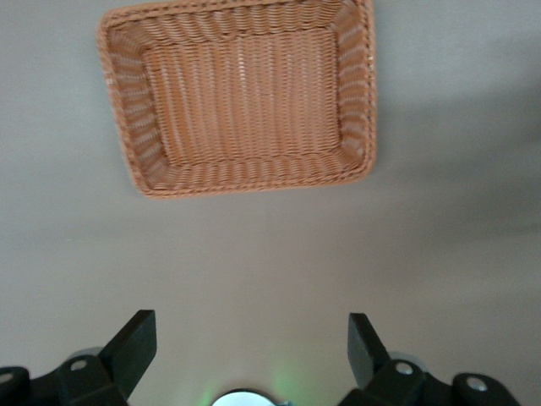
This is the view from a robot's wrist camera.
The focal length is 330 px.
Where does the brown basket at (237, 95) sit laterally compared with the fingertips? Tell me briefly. 42mm left, approximately.
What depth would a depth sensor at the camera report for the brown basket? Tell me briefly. About 478mm from the camera.
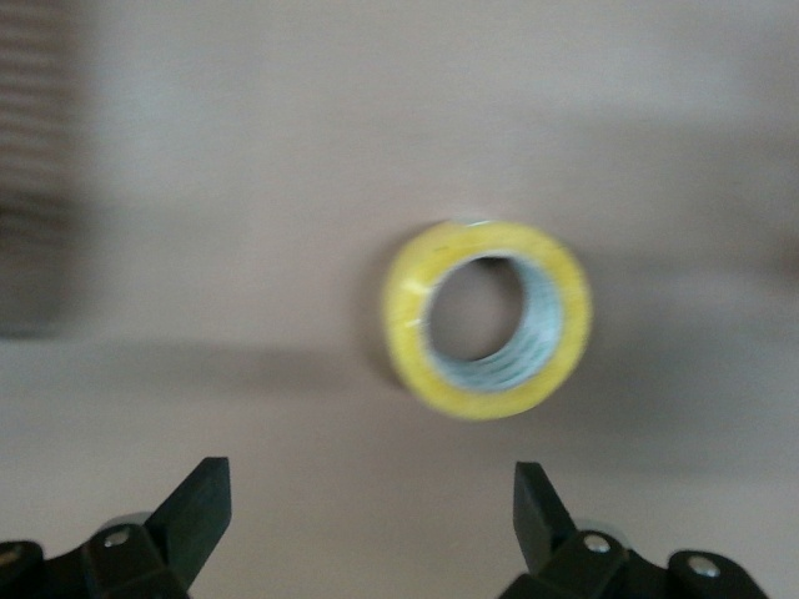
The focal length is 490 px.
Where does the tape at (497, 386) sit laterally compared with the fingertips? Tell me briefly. 64mm right, approximately.
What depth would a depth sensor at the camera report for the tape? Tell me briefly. About 276mm from the camera.
